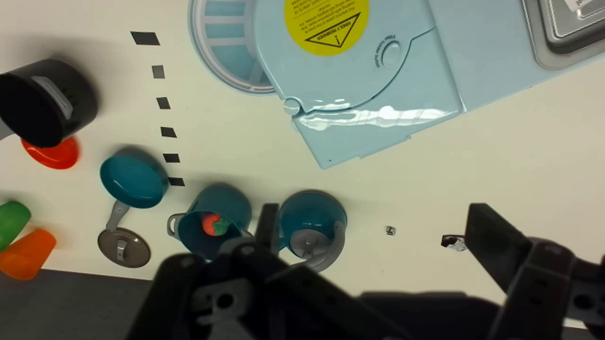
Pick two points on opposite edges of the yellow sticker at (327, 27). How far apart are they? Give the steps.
Real size ≈ 6.3 cm
Opposite edges: (287, 27), (365, 27)
Size in pixels = 365 - 287 = 78 px
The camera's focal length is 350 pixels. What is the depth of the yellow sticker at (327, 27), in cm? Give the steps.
Depth = focal length × real size / size in pixels = 350 × 6.3 / 78 = 28.3 cm
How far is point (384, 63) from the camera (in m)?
0.284
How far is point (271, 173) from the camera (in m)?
0.597
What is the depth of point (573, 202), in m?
0.568
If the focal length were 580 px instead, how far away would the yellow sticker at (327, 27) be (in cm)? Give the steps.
Depth = focal length × real size / size in pixels = 580 × 6.3 / 78 = 46.8 cm
